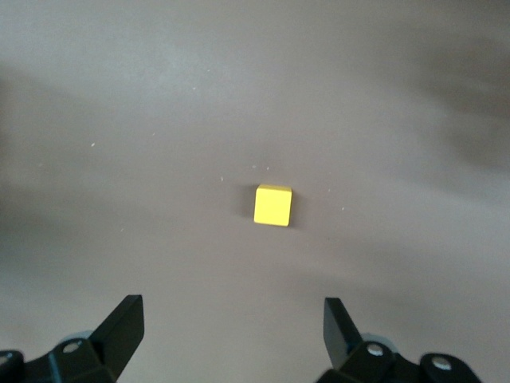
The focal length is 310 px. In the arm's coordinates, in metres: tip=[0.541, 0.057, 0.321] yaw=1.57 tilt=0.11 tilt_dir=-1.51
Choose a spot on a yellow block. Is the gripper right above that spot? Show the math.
Yellow block: at (273, 199)
Spot straight below the gripper: (269, 210)
Gap right in the image ≈ 0.006 m
Gap up in the image ≈ 0.017 m
Image right, in the arm's axes = (cos(yaw), sin(yaw)) = (cos(1.57), sin(1.57)) = (0.001, 1.000)
Image up, in the arm's axes = (-sin(yaw), cos(yaw)) = (-1.000, 0.001)
Move = gap right * image right + gap up * image up = 0.006 * (0.001, 1.000) + 0.017 * (-1.000, 0.001) = (-0.017, 0.006) m
Target = tip + move = (0.541, 0.057) + (-0.017, 0.006) = (0.524, 0.063) m
Distance to move = sqrt((-0.017)^2 + 0.006^2) = 0.018 m
Lined up (within 0.02 m)? 0.018 < 0.02, so yes
